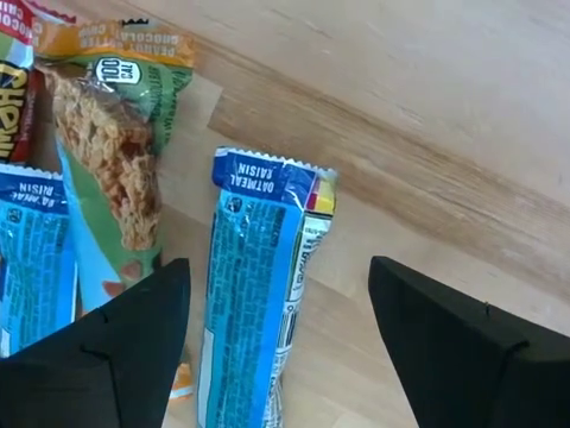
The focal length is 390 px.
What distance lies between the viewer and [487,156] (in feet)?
0.378

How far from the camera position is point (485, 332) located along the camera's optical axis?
0.069 m

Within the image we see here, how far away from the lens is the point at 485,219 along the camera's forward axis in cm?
12.2

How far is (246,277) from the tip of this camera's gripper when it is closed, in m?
0.013

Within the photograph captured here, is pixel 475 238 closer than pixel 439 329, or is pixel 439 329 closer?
pixel 439 329

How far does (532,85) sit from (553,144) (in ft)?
0.059

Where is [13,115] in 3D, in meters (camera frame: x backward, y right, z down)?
(-0.105, -0.079, -0.029)

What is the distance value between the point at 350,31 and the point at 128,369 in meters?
0.098

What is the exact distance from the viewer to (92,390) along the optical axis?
50 mm

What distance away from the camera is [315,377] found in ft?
0.486

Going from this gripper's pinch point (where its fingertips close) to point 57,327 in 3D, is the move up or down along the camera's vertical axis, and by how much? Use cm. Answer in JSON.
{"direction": "down", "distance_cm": 2.1}

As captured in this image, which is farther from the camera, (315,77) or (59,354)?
(315,77)

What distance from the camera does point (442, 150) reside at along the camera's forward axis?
0.115 m

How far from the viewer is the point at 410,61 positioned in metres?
0.108

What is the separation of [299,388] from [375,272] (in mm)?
70

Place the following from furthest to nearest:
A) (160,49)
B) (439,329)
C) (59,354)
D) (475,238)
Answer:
(475,238), (160,49), (439,329), (59,354)

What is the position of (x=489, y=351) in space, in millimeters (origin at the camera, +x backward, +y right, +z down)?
(-66, 33, 23)

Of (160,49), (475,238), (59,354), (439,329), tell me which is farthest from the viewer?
(475,238)

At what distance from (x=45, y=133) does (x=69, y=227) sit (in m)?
0.034

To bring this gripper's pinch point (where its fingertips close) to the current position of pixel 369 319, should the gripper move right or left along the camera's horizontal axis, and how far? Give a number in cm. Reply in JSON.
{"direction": "right", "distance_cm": 2.8}

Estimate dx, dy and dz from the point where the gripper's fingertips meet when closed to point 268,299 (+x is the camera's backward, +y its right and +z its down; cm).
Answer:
(-0.3, -0.6, 0.7)

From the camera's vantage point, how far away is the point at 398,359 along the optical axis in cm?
9.5

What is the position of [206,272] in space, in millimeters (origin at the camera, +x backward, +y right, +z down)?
(-136, -28, 21)

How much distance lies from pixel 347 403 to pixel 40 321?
0.116m

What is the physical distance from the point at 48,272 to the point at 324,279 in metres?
0.091

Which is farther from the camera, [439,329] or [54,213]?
[54,213]

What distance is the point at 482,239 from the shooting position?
0.124 metres
